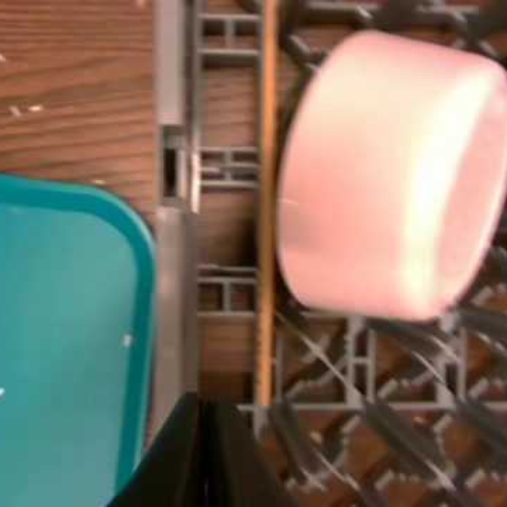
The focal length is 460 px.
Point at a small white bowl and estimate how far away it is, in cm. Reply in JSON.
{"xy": [397, 159], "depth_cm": 13.8}
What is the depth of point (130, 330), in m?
0.265
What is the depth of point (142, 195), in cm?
26.5
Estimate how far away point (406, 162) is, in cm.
13.7
